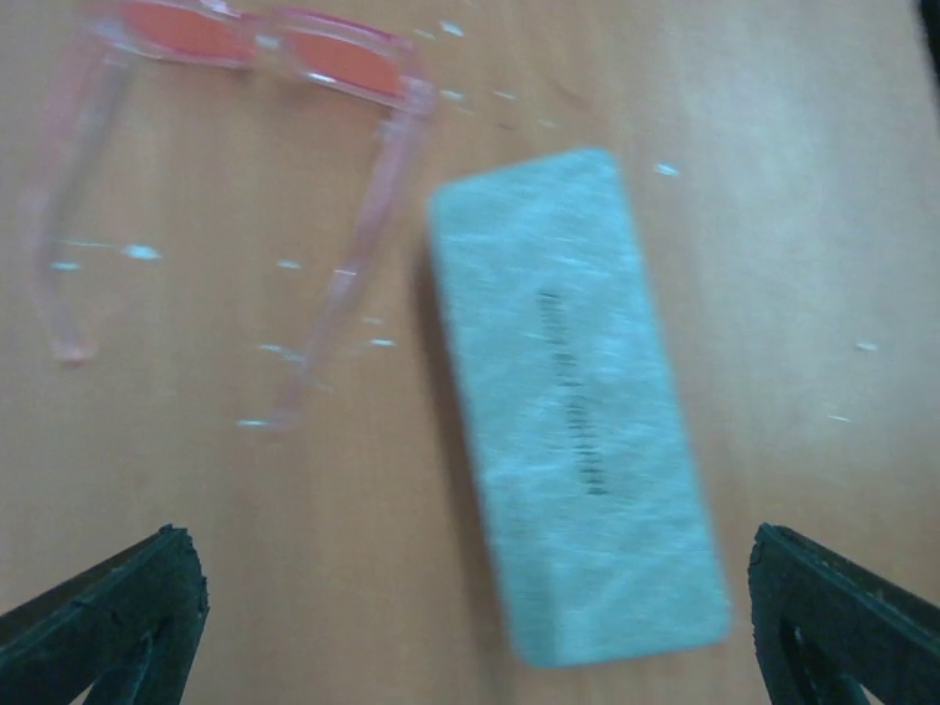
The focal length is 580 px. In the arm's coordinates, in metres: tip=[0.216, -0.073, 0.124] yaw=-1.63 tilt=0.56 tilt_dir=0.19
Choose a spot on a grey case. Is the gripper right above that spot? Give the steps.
Grey case: pixel (598, 535)
Spot straight below the gripper: (516, 496)
Offset right in the picture ≈ 0.025 m
Offset up in the picture ≈ -0.011 m
Picture right, in the arm's axes = (cos(yaw), sin(yaw)) = (cos(-1.63), sin(-1.63)) = (-0.059, -0.998)
Picture up, in the arm's axes = (-sin(yaw), cos(yaw)) = (0.998, -0.059)
Move = offset right × picture right + offset up × picture up = 0.025 × (-0.059, -0.998) + (-0.011) × (0.998, -0.059) = (-0.012, -0.024) m
Target = tip + move = (0.216, -0.073) + (-0.012, -0.024) = (0.204, -0.097) m
Distance to move = √((-0.012)² + (-0.024)²) = 0.027 m
Lined up (within 0.02 m)? 0.027 ≥ 0.02, so no
